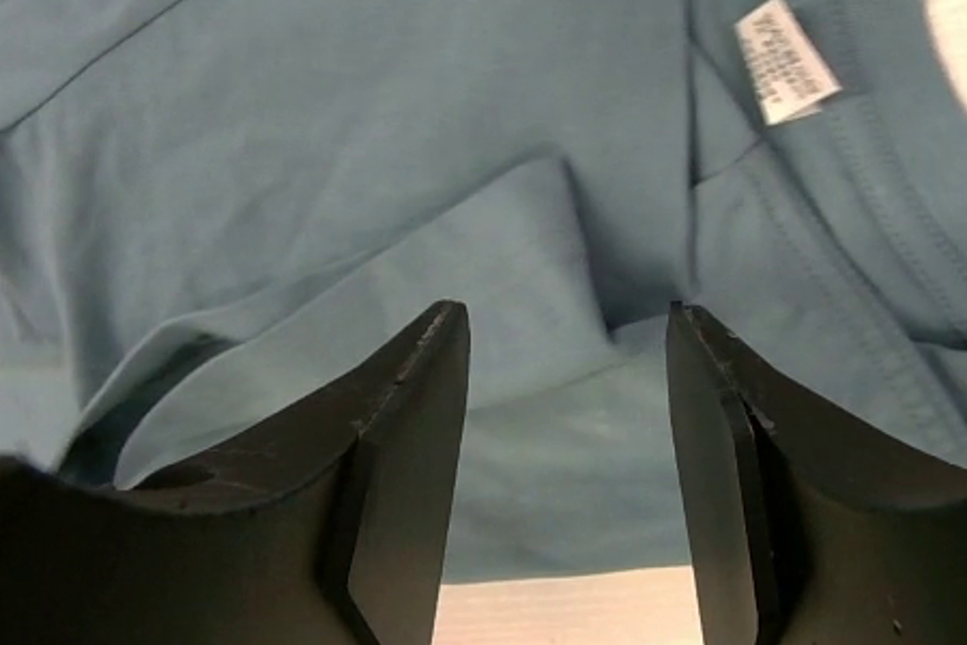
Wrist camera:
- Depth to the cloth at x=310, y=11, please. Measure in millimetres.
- The camera is 227 millimetres from the cloth at x=310, y=11.
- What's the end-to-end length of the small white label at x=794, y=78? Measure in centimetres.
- Around 2.7 centimetres long.
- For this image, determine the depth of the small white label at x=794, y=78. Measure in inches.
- 7.6 inches.
